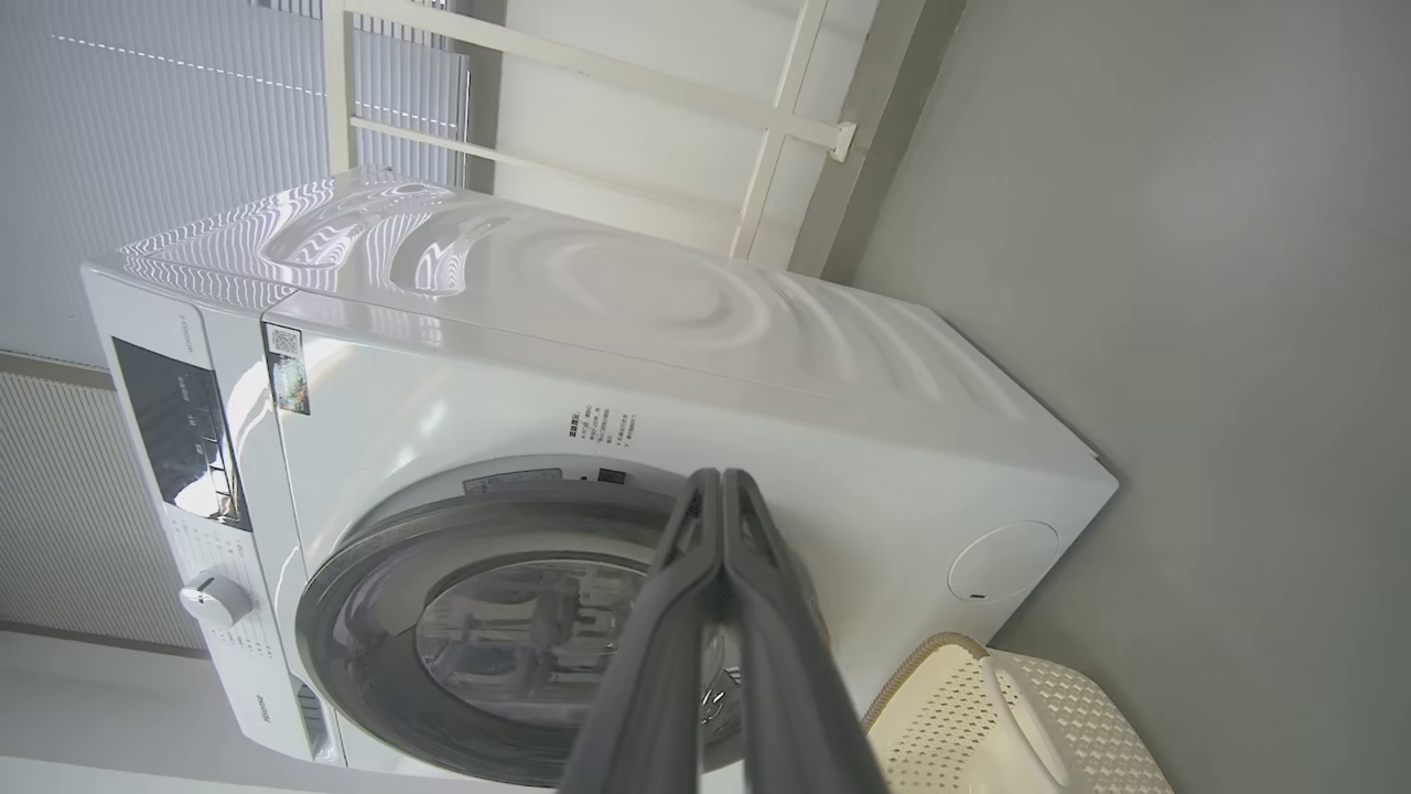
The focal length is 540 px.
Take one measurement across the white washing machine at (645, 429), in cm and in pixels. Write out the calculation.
Actual size ≈ 84.9 cm
Endpoints: (171, 548), (973, 348)
Apparent size = √((973 − 171)² + (548 − 348)²) = 827 px
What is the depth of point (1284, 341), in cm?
36.0
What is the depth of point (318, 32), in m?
1.013
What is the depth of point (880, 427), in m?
0.418
